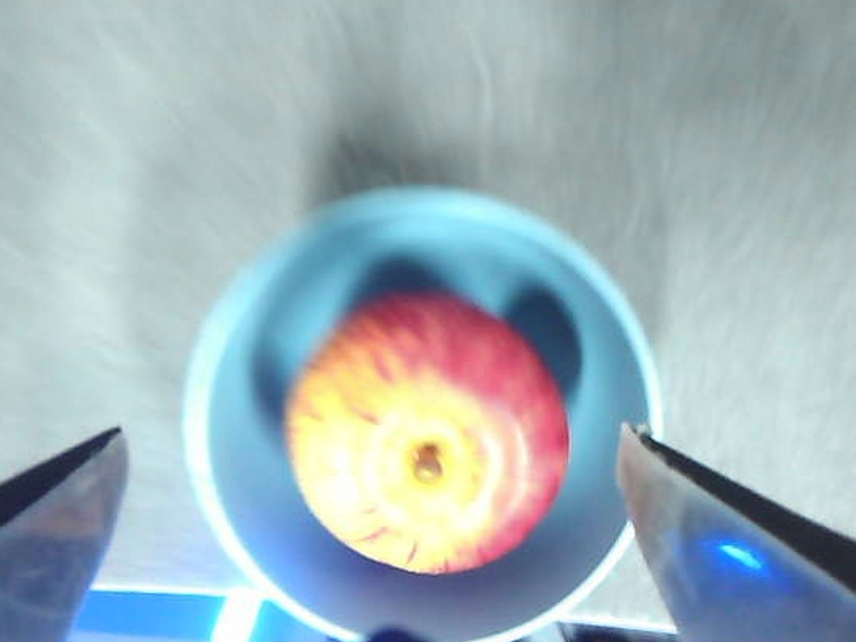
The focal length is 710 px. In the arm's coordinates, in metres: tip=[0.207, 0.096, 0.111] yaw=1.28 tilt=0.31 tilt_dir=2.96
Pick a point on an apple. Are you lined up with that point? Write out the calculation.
Apple: pixel (431, 432)
Going straight down, the gripper lands at: (387, 401)
Gap right in the image ≈ 0.011 m
Gap up in the image ≈ -0.007 m
Image right, in the arm's axes = (cos(yaw), sin(yaw)) = (cos(1.28), sin(1.28)) = (0.287, 0.958)
Image up, in the arm's axes = (-sin(yaw), cos(yaw)) = (-0.958, 0.287)
Move = gap right * image right + gap up * image up = 0.011 * (0.287, 0.958) + (-0.007) * (-0.958, 0.287) = (0.010, 0.009) m
New position = tip + move = (0.207, 0.096) + (0.010, 0.009) = (0.217, 0.105) m
Length of the move = sqrt(0.010^2 + 0.009^2) = 0.013 m
Lined up (within 0.02 m)? 0.013 < 0.02, so yes
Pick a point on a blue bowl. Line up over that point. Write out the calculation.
Blue bowl: pixel (230, 454)
Going straight down, the gripper lands at: (387, 401)
Gap right in the image ≈ -0.044 m
Gap up in the image ≈ -0.020 m
Image right, in the arm's axes = (cos(yaw), sin(yaw)) = (cos(1.28), sin(1.28)) = (0.287, 0.958)
Image up, in the arm's axes = (-sin(yaw), cos(yaw)) = (-0.958, 0.287)
Move = gap right * image right + gap up * image up = -0.044 * (0.287, 0.958) + (-0.020) * (-0.958, 0.287) = (0.007, -0.048) m
New position = tip + move = (0.207, 0.096) + (0.007, -0.048) = (0.214, 0.048) m
Length of the move = sqrt(0.007^2 + (-0.048)^2) = 0.049 m
Lined up before the move (within 0.02 m)? 0.049 >= 0.02, so no
